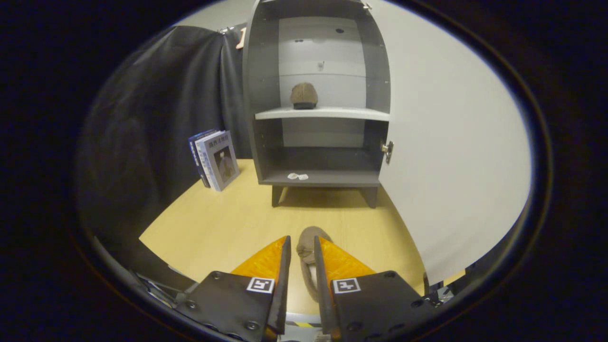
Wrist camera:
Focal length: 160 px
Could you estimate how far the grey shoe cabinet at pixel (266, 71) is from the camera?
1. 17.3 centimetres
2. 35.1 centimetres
2

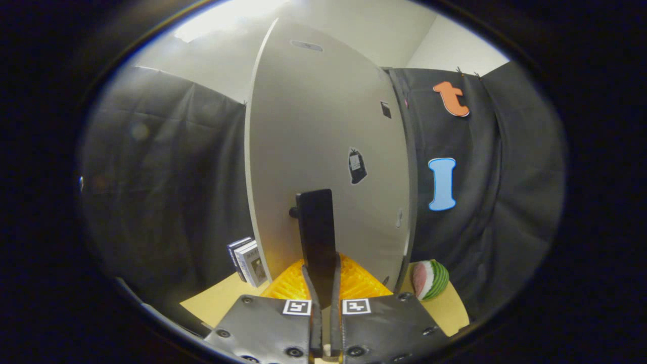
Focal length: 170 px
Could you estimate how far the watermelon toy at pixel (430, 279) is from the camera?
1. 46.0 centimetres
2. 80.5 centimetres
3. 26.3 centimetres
1

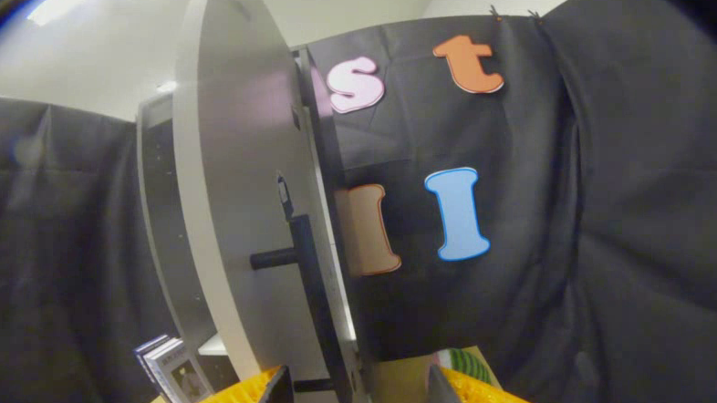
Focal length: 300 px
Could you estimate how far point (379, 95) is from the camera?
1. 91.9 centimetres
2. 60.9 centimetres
1

